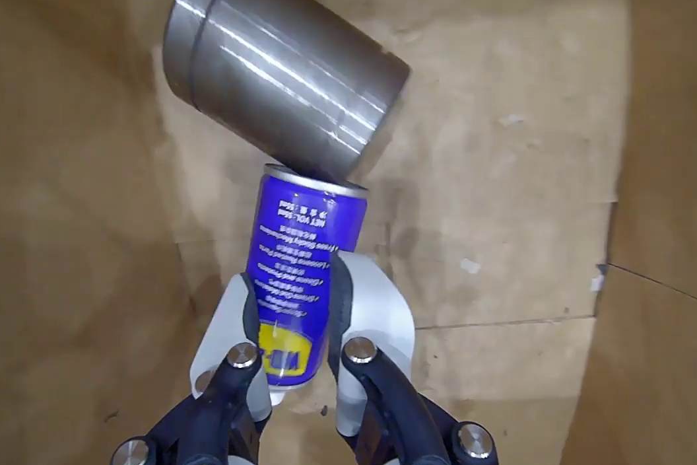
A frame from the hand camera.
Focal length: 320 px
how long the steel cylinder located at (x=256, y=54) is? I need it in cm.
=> roughly 6.7 centimetres
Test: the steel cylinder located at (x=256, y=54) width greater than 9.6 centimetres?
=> no
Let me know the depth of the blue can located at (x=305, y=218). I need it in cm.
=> roughly 10.9 centimetres
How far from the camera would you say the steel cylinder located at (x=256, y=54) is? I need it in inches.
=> roughly 3.6 inches
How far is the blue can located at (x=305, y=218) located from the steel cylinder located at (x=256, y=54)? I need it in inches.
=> roughly 2.0 inches
